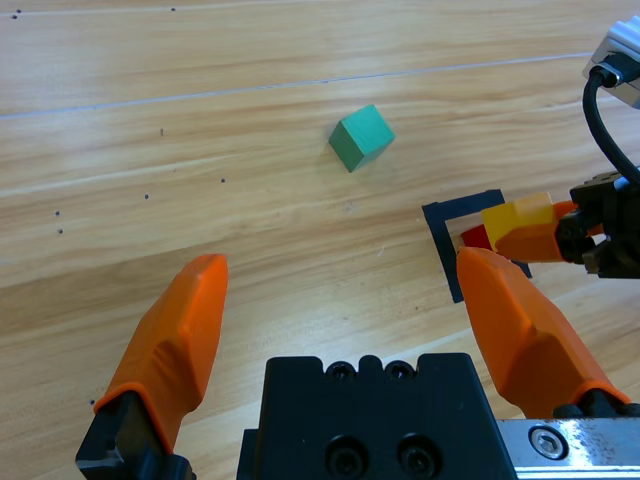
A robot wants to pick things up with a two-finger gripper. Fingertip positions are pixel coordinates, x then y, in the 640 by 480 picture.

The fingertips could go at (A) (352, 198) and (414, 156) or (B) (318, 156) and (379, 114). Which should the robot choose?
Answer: B

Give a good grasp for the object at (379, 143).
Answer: [[338, 113], [377, 174]]

